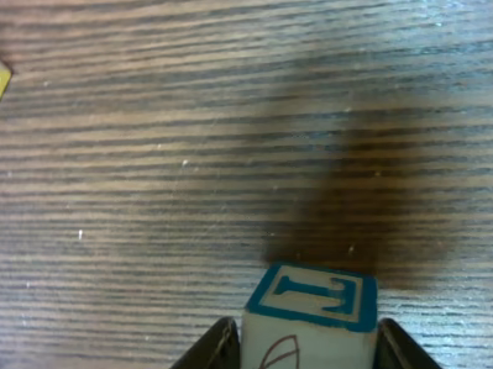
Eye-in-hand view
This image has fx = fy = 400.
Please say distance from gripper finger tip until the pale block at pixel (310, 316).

About 1.4 centimetres straight-line.

